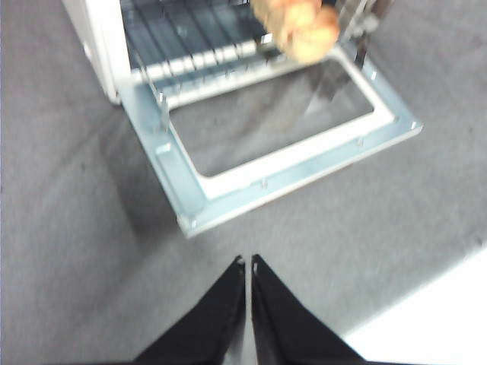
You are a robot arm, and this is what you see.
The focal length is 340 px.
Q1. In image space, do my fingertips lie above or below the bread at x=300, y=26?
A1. below

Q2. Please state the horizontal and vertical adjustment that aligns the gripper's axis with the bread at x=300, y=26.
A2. right by 4.7 cm, up by 9.5 cm

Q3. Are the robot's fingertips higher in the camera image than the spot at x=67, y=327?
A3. yes

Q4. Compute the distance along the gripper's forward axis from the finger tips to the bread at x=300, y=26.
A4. around 23.3 cm

